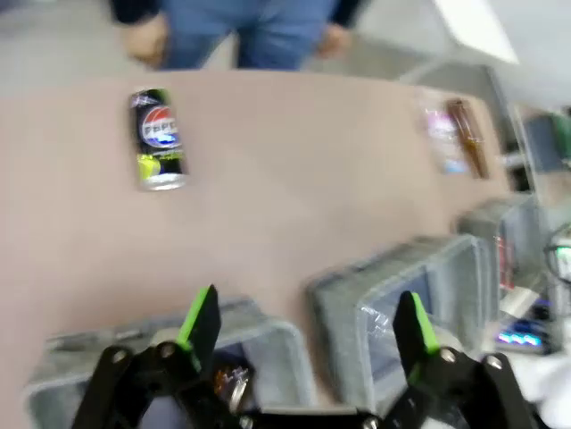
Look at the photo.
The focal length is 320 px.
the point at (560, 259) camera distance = 52 inches
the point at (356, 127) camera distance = 21 inches
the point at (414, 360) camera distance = 4 inches
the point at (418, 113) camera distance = 24 inches
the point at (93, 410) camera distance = 3 inches
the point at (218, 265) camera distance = 15 inches
